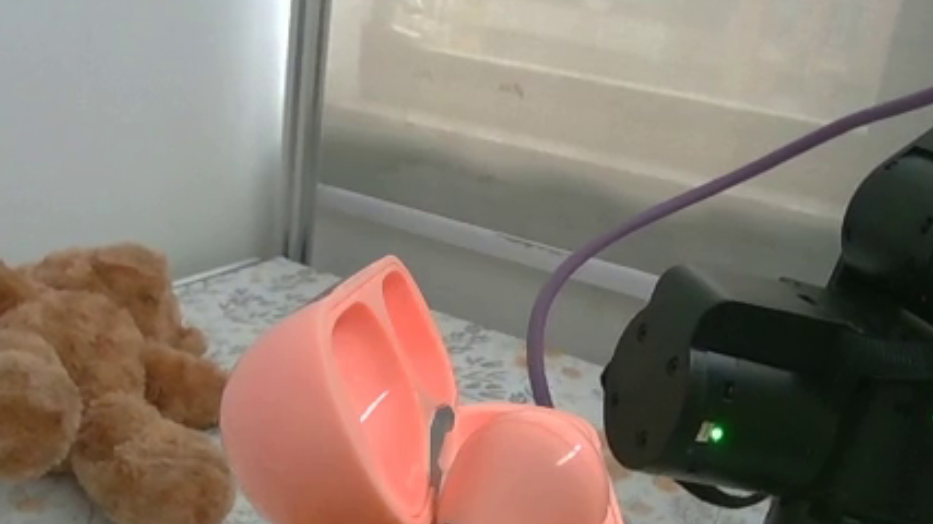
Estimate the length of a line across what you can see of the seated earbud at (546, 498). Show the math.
Real size ≈ 1.5 cm
Endpoints: (441, 493), (609, 502)
Size in pixels = √((609 − 441)² + (502 − 493)²) = 168 px
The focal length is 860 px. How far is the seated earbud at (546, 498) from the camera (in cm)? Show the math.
Distance = focal length × real size / size in pixels = 860 × 1.5 / 168 = 7.7 cm
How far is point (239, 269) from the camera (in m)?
0.90
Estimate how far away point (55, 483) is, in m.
0.51
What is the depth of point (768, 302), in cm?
27.3
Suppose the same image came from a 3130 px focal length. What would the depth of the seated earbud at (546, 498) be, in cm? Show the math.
Distance = focal length × real size / size in pixels = 3130 × 1.5 / 168 = 27.9 cm
